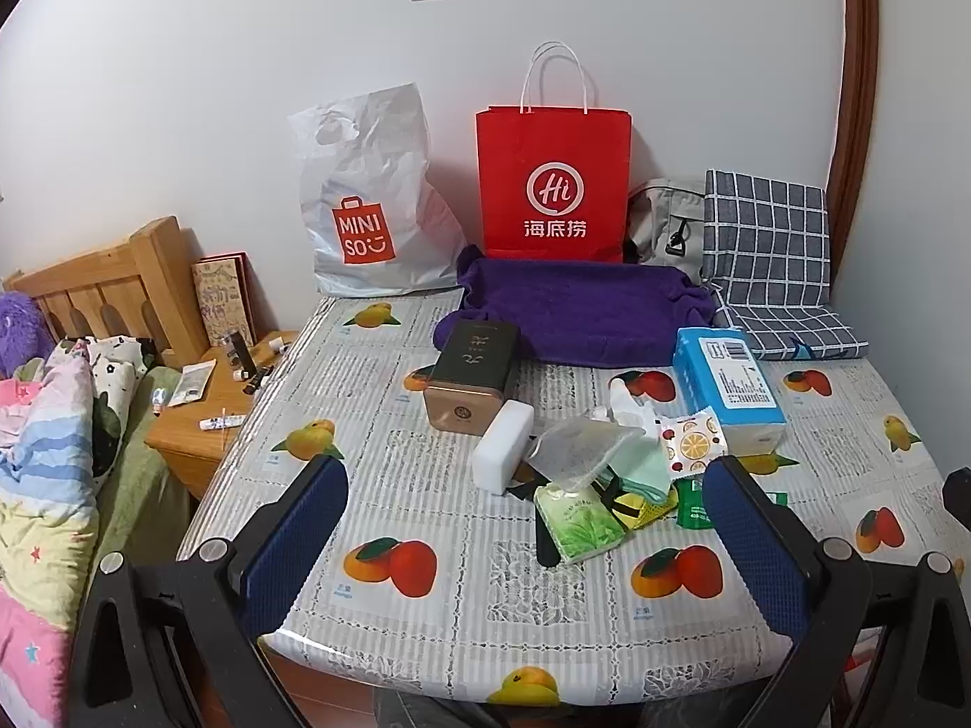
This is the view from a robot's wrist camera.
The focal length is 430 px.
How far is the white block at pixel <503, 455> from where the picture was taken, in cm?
I'd estimate 35.6 cm.
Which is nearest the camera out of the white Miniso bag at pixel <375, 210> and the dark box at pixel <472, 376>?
The dark box is in front.
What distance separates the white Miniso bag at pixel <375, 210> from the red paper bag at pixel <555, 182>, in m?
My estimate is 0.264 m.
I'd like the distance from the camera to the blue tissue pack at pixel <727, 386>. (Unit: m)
0.411 m from the camera.
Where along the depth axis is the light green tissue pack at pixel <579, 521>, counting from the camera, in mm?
323 mm, roughly.
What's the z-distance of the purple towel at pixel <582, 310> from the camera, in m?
It's roughly 0.620 m from the lens.
